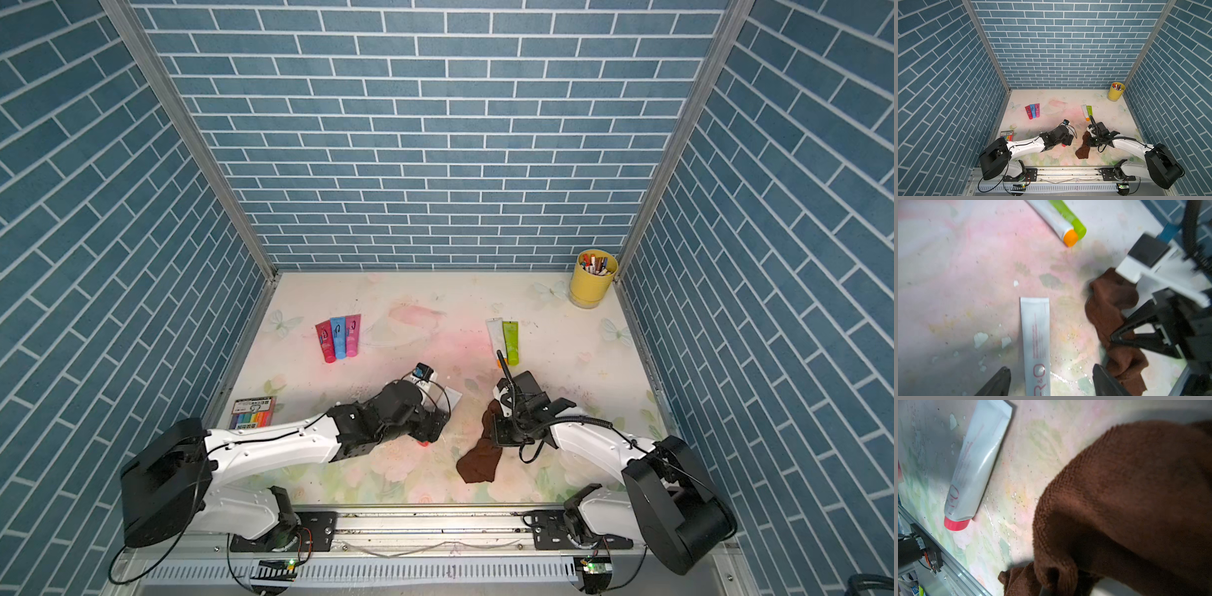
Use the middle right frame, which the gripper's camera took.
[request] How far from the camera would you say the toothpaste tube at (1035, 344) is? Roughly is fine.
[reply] Maybe 168 millimeters.
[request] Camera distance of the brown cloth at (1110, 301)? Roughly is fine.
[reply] Roughly 196 millimeters from the viewpoint.
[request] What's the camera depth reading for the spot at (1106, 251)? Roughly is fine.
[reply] 268 millimeters or so.
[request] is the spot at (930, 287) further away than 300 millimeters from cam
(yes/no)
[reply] No
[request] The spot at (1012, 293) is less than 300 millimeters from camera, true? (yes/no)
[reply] Yes
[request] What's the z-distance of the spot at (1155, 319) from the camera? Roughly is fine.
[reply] About 144 millimeters.
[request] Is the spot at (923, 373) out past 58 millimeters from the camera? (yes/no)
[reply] Yes
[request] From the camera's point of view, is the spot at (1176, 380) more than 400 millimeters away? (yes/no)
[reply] No
